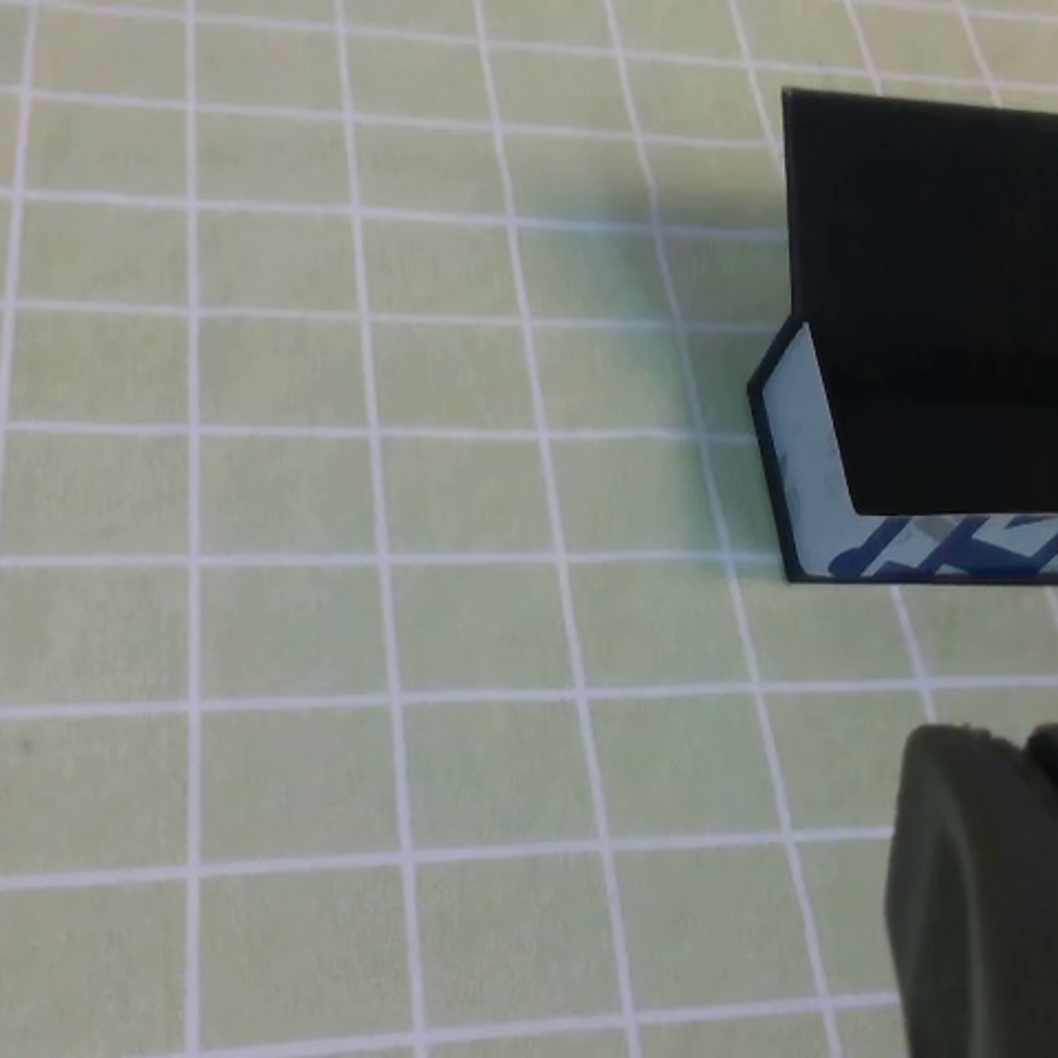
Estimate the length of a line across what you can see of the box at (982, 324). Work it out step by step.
Physical size: about 13.5 cm
Edges: (980, 580), (985, 108)
Size in the image = sqrt((985 - 980)^2 + (580 - 108)^2) = 472 px
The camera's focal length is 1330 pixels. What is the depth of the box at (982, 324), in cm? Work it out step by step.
Distance from the camera = focal length * physical size / size in the image = 1330 * 13.5 / 472 = 38.0 cm
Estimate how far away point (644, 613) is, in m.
0.36
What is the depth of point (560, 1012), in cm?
30.1
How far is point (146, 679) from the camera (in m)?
0.32
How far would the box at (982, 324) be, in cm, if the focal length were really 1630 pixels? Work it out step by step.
Distance from the camera = focal length * physical size / size in the image = 1630 * 13.5 / 472 = 46.6 cm
